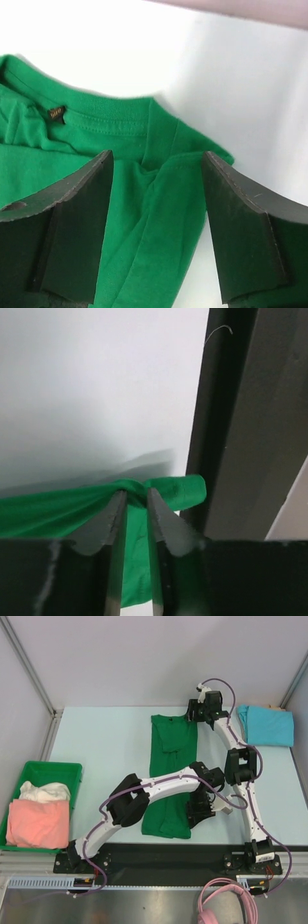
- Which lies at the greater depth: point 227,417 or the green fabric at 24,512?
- That would be point 227,417.
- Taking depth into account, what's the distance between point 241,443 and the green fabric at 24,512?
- Somewhere around 0.163 m.
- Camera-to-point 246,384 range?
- That's 0.175 m.
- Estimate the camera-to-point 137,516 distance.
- Somewhere near 0.177 m.
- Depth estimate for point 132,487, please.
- About 0.161 m.
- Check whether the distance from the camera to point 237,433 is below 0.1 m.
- nope
